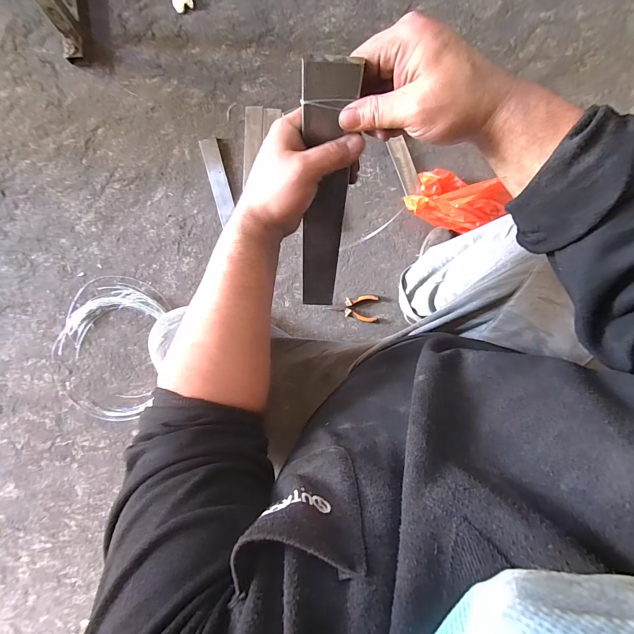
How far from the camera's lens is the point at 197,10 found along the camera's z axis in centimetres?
88.5

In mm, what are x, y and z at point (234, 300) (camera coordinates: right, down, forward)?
(-80, -16, 318)

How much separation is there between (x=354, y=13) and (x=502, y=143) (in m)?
0.904

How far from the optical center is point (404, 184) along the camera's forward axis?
2.978ft

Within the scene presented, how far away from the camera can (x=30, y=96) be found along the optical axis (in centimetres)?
89.9

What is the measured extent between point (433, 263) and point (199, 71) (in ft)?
2.681

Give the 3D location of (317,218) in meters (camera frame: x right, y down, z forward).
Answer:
(0.000, -0.118, 0.394)

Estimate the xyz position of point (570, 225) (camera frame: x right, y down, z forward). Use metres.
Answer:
(0.213, -0.077, 0.276)

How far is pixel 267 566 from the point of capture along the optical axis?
7.47 inches

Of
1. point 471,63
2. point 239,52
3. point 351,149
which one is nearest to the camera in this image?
point 471,63

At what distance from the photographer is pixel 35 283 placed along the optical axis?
0.883 m

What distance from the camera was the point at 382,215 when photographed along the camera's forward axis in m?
0.919

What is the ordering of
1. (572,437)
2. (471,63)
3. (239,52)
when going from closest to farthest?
(572,437), (471,63), (239,52)

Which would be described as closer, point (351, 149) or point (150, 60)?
point (351, 149)

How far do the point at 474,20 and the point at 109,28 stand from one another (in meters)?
0.989

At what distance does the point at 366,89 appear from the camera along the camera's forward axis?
302 millimetres

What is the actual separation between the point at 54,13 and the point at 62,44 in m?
0.075

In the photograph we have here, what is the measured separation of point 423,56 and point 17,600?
5.026ft

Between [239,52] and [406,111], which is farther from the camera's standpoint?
[239,52]

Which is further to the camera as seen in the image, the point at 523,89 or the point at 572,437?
the point at 523,89

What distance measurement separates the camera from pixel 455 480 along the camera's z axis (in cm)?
20.8

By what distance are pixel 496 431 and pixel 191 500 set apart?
0.770ft

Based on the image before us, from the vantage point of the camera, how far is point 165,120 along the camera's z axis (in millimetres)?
892
